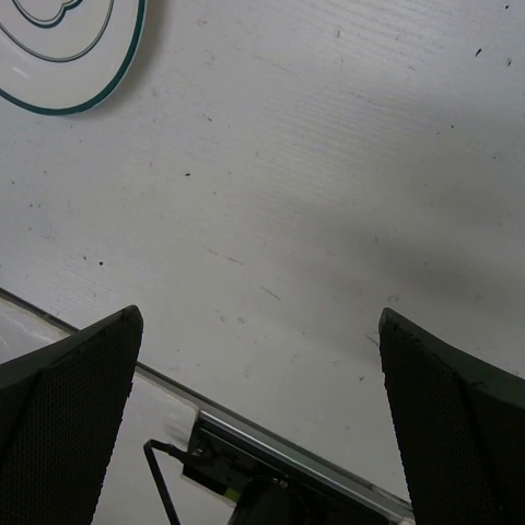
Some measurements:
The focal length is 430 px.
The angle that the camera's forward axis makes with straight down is 37°.
